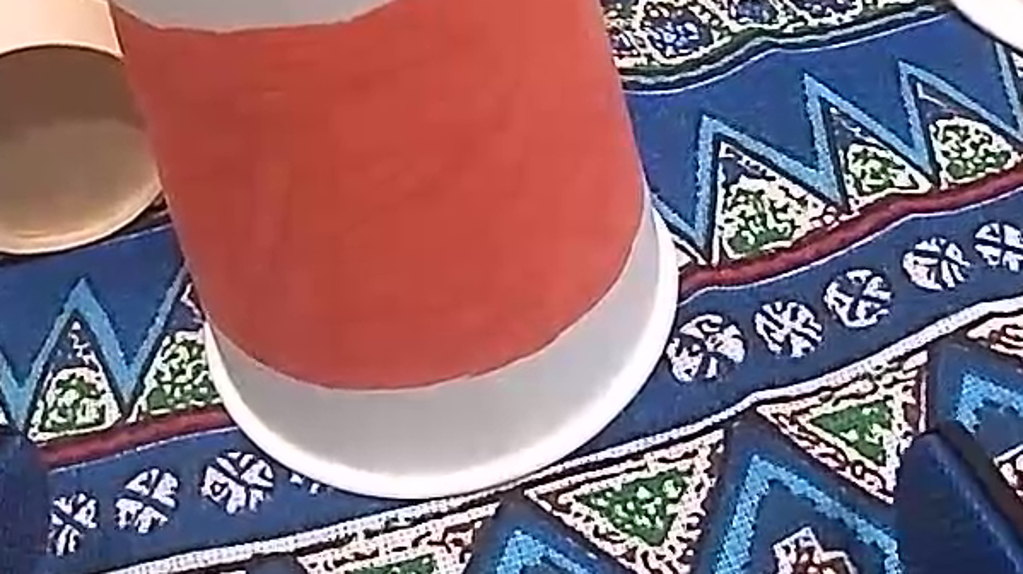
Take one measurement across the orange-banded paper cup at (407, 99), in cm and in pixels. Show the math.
Physical span ≈ 5.5 cm
Edges: (160, 172), (606, 42)
Span in pixels = √((606 - 160)² + (172 - 42)²) = 465 px
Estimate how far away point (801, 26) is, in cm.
21.3
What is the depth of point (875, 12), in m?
0.214
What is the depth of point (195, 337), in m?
0.174
